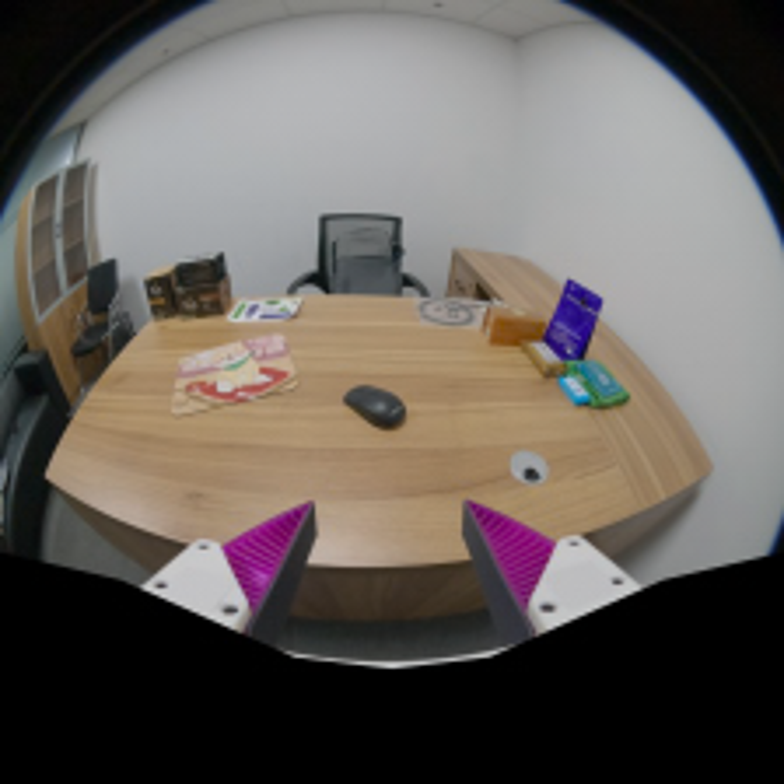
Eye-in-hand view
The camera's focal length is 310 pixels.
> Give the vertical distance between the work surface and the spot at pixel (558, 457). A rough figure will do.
About 0 centimetres.
